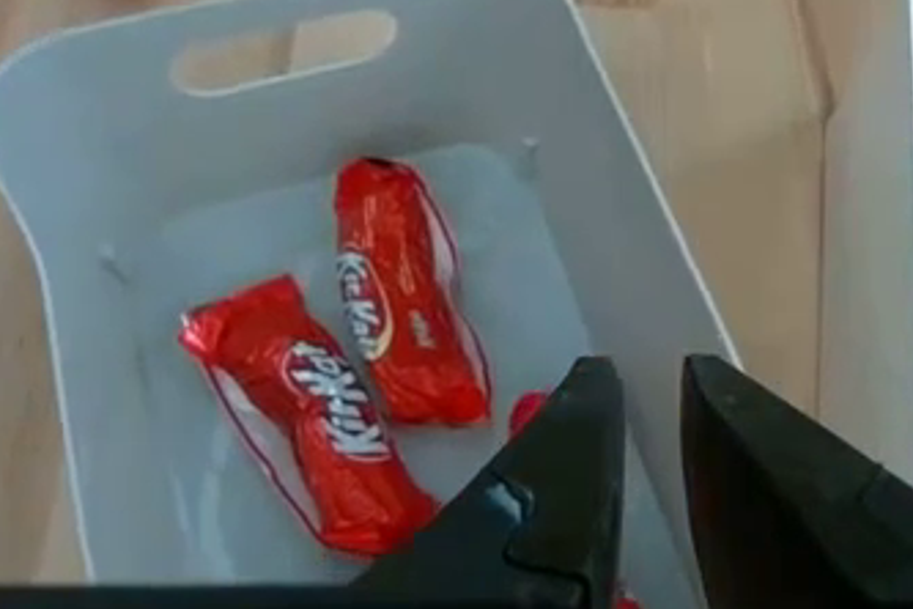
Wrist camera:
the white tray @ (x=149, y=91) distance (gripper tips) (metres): 0.175
